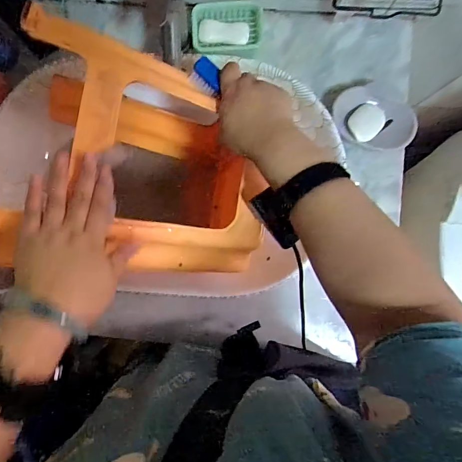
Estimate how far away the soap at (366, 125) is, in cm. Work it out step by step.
Edge pixels: (351, 136), (380, 107)
True size ~ 6.5 cm
Apparent size = sqrt((380 - 351)**2 + (136 - 107)**2) = 41 px
Focal length ~ 370 px
Distance = focal length * true size / apparent size = 370 * 6.5 / 41 = 58.7 cm
